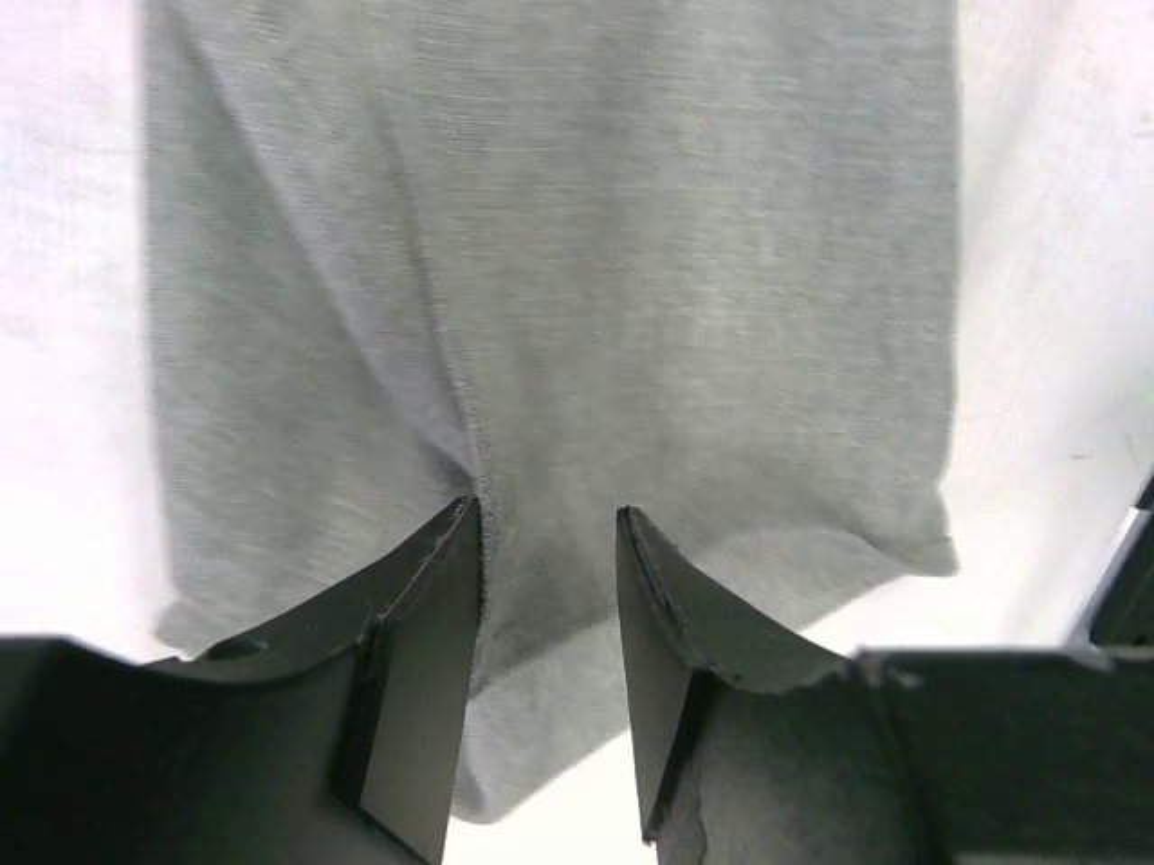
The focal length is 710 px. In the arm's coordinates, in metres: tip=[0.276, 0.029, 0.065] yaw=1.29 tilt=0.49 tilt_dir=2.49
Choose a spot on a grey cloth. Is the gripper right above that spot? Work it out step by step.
Grey cloth: pixel (570, 260)
Where the gripper would land: (526, 443)
Offset right in the picture ~ 0.013 m
Offset up in the picture ~ 0.045 m
Picture right, in the arm's axes = (cos(yaw), sin(yaw)) = (cos(1.29), sin(1.29)) = (0.277, 0.961)
Picture up, in the arm's axes = (-sin(yaw), cos(yaw)) = (-0.961, 0.277)
Move = offset right * picture right + offset up * picture up = 0.013 * (0.277, 0.961) + 0.045 * (-0.961, 0.277) = (-0.040, 0.025) m
Goal = tip + move = (0.276, 0.029) + (-0.040, 0.025) = (0.236, 0.054) m
Distance to move = sqrt((-0.040)**2 + 0.025**2) = 0.047 m
Lined up (within 0.02 m)? 0.047 >= 0.02, so no
